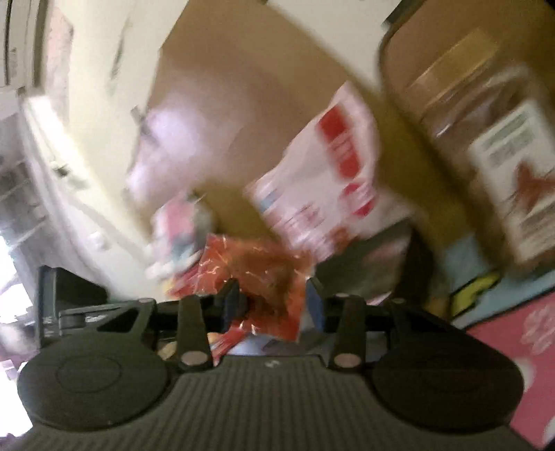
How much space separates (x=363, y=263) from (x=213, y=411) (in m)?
0.209

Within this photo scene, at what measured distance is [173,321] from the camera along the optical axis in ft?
0.282

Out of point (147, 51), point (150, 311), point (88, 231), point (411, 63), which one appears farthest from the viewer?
point (88, 231)

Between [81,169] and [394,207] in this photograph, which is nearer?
[394,207]

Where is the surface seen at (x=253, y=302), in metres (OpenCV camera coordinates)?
(-0.010, 0.049, 0.153)

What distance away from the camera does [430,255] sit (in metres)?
0.211

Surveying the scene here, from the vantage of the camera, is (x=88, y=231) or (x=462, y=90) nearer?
(x=462, y=90)

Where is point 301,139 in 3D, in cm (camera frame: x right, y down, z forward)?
(4.5, -11.4, 34.4)

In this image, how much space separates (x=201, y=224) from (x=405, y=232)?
41.0 cm

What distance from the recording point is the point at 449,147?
0.135 metres

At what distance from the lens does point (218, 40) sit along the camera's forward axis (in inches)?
13.03

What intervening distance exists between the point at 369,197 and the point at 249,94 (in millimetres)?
238

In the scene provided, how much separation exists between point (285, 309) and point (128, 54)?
641mm

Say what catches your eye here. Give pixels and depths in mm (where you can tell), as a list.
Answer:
- red crinkly snack packet (260,271): 155 mm
- pink-white bag (330,173): 315 mm
- jar (496,156)

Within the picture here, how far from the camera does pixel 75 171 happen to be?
854 millimetres

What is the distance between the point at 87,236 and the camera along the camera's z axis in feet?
2.931

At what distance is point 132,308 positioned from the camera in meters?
0.079

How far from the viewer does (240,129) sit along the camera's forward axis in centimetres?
40.7
